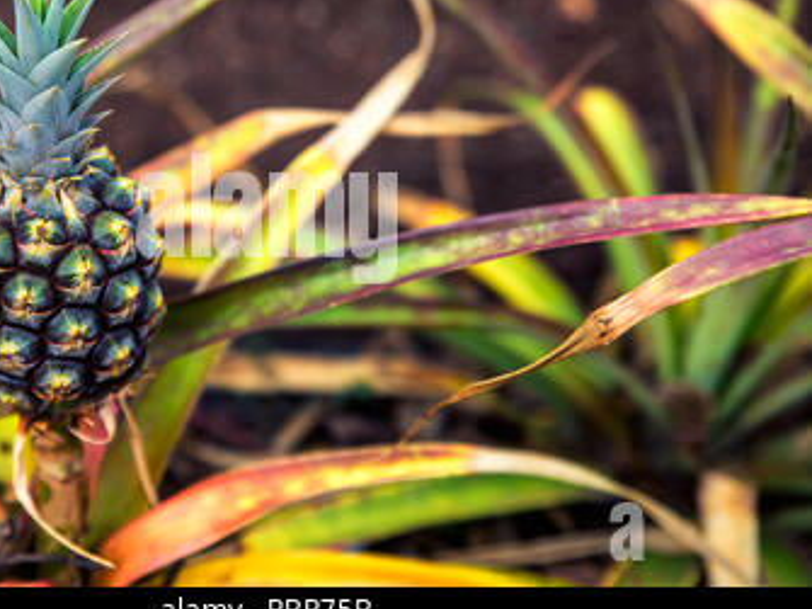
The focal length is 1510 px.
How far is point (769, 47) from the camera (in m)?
0.85
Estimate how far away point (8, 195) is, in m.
0.66
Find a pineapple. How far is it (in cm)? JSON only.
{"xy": [44, 219], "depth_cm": 65.0}
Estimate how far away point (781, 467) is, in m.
0.95
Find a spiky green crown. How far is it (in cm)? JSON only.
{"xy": [37, 74], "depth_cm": 64.7}
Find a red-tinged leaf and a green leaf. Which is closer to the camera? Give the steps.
Red-tinged leaf: pixel (326, 479), depth ≈ 77.8 cm
Green leaf: pixel (406, 510), depth ≈ 88.3 cm
Compare the depths: 77.8 < 88.3
Closer to the camera: red-tinged leaf
